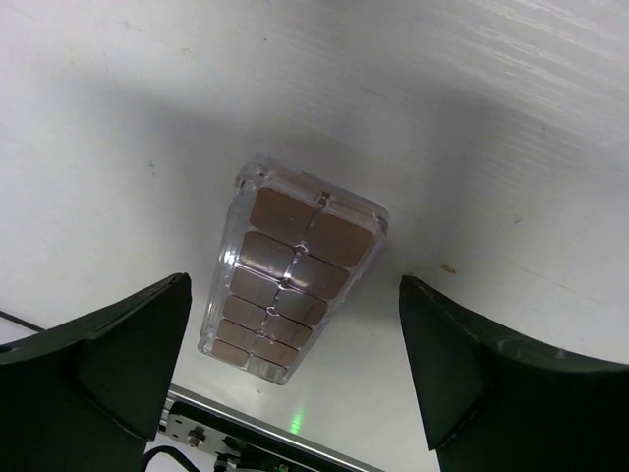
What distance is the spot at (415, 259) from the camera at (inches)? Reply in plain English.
Measured from the camera, the spot at (415, 259) is 5.5 inches away.
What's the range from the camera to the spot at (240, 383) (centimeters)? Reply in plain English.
In camera coordinates, the spot at (240, 383) has a depth of 25.1 centimeters.
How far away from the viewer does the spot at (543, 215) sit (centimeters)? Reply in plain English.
Measured from the camera, the spot at (543, 215) is 11.5 centimeters away.
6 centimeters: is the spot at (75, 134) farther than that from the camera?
yes
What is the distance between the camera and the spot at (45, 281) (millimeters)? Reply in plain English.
The spot at (45, 281) lies at roughly 231 millimeters from the camera.
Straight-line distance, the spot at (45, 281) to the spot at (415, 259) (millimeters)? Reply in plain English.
A straight line from the spot at (45, 281) to the spot at (415, 259) would be 218 millimeters long.
